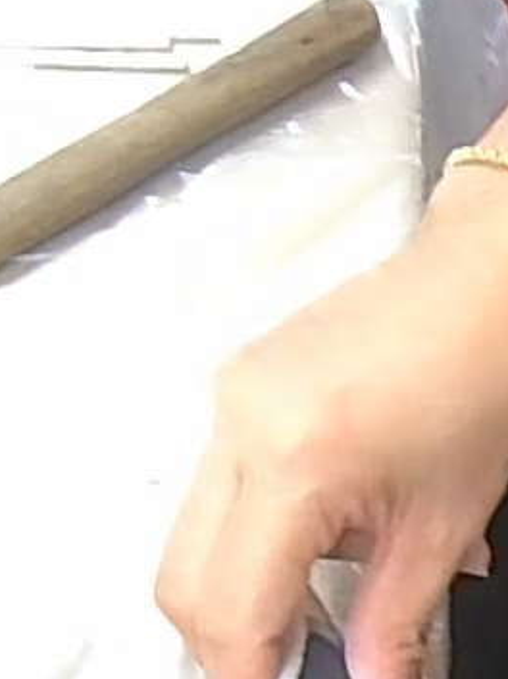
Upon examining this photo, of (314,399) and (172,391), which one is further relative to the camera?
(172,391)

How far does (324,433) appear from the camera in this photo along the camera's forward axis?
26.6 cm

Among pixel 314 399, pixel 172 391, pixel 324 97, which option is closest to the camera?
pixel 314 399

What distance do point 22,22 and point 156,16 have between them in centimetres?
5.0

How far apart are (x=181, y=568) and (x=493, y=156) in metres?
0.129

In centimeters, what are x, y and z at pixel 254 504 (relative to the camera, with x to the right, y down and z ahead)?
(0.0, 3.5, 26.5)

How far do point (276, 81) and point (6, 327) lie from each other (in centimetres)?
12.4

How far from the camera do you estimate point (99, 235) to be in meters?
0.403

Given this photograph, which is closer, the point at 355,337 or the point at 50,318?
the point at 355,337

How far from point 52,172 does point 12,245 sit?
0.089 feet

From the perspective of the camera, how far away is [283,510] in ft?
0.866

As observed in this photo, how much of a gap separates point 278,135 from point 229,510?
0.182 meters

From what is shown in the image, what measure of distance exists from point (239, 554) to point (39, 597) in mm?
100

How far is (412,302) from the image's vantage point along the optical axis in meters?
0.292

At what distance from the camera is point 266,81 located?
0.412 metres

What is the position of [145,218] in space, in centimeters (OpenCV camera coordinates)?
(-3.7, -4.1, 40.6)

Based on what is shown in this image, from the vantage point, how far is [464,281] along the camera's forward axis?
0.292 meters

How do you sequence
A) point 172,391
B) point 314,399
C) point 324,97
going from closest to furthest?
point 314,399, point 172,391, point 324,97

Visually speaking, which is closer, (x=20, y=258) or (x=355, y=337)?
(x=355, y=337)

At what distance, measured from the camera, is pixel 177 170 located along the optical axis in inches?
16.04

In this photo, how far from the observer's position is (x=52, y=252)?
0.400m

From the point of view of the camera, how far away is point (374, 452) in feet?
0.883

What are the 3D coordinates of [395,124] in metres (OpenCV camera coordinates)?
(0.050, -0.076, 0.425)
